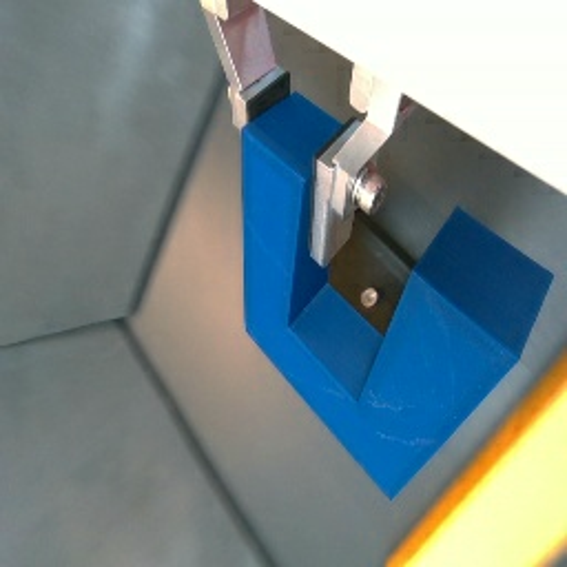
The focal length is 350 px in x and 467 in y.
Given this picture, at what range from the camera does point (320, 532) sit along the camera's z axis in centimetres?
28.1

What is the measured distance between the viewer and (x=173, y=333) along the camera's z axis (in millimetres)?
354

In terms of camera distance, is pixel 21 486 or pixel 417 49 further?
pixel 21 486

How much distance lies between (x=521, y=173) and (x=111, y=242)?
0.343 m

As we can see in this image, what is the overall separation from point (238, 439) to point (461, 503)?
188mm

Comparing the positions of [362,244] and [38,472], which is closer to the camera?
[362,244]

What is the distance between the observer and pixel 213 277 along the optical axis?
1.065ft

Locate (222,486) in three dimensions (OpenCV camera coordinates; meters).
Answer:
(-0.052, 0.147, 0.331)

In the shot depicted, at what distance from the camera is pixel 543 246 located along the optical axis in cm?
20.1

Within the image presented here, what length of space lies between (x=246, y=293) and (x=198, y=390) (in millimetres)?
192

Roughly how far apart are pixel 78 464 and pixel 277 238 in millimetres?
307

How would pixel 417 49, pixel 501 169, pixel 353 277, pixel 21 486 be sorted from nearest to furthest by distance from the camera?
pixel 417 49, pixel 501 169, pixel 353 277, pixel 21 486

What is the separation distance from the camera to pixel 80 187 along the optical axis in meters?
0.322

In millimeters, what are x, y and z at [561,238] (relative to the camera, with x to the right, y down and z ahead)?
(164, -19, 197)

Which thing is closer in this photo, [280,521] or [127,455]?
[280,521]

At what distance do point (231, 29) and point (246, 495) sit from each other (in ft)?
0.956

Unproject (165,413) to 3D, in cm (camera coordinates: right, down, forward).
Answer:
(-11.4, 10.0, 35.1)

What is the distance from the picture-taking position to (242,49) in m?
0.121

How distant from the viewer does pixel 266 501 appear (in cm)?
30.6

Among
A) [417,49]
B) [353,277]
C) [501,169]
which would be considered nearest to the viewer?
[417,49]

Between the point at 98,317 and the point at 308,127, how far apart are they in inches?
12.90

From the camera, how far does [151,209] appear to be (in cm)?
33.8

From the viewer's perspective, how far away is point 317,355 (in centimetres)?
15.7
